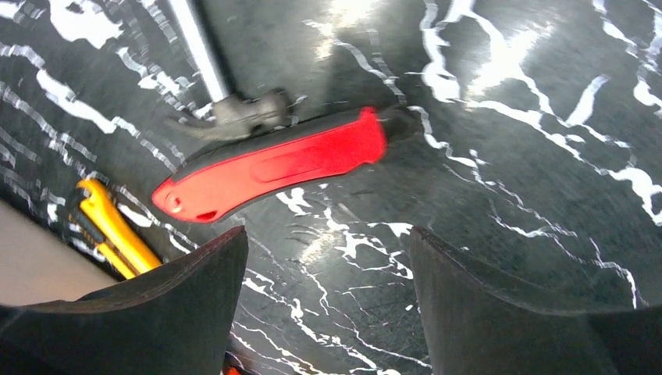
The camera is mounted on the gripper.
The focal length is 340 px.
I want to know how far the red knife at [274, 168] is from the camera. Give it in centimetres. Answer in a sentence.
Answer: The camera is separated from the red knife at [274, 168] by 18 cm.
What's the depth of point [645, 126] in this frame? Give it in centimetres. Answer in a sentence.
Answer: The camera is separated from point [645, 126] by 15 cm.
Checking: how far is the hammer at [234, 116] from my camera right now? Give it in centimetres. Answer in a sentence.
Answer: The estimated depth of the hammer at [234, 116] from the camera is 18 cm.
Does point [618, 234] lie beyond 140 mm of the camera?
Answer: yep
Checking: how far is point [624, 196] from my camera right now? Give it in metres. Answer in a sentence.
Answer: The distance between the lens and point [624, 196] is 0.17 m.
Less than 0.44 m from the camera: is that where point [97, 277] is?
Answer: yep
